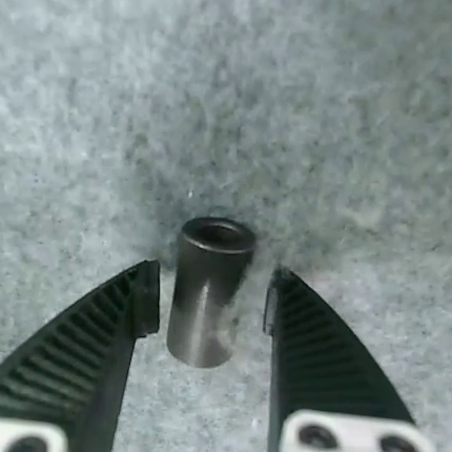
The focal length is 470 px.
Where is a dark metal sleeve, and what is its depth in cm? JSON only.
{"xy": [208, 304], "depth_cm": 11.1}
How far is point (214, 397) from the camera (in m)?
0.143
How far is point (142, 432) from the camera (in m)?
0.150
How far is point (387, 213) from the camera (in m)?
0.118
